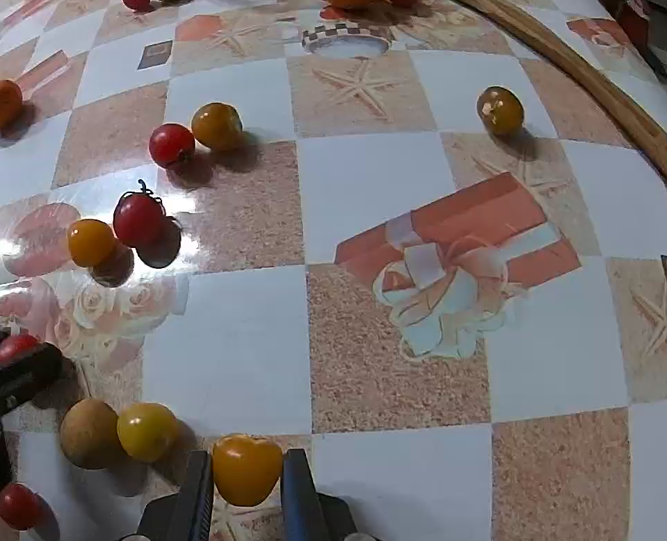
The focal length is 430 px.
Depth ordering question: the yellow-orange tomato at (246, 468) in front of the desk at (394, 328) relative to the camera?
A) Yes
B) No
A) Yes
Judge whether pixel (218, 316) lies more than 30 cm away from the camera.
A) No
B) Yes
A) No
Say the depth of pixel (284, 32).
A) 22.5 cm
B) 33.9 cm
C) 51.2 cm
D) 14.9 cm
A) 22.5 cm
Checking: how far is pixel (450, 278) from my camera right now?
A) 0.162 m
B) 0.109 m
A) 0.162 m
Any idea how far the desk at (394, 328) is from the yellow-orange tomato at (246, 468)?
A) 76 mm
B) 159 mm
A) 76 mm
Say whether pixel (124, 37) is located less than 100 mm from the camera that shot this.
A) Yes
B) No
B) No
